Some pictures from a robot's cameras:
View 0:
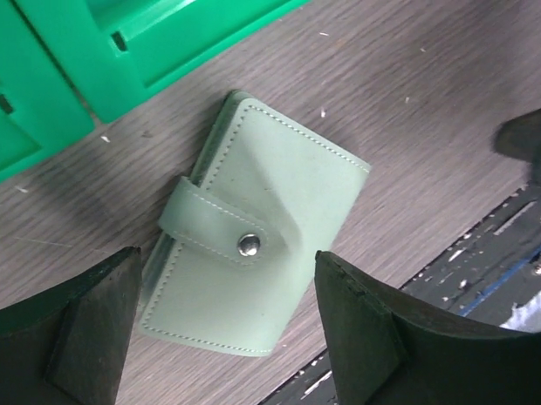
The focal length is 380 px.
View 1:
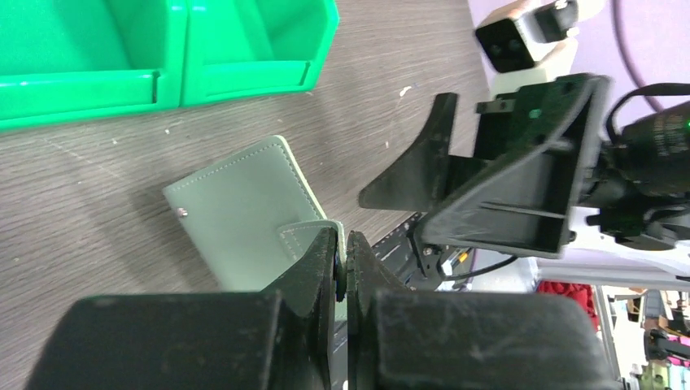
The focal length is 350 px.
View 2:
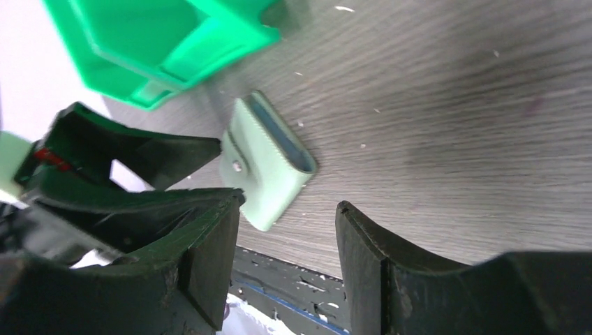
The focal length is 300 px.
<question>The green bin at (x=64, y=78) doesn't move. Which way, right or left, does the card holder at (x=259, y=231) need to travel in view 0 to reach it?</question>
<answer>Left.</answer>
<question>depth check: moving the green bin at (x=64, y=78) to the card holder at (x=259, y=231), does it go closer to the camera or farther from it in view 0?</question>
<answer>Farther.</answer>
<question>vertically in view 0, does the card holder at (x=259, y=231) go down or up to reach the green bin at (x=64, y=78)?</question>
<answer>Up.</answer>
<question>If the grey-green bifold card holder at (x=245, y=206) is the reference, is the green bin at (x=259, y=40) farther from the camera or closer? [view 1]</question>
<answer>Farther.</answer>
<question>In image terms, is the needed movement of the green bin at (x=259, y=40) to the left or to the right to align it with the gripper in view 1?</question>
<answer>Right.</answer>
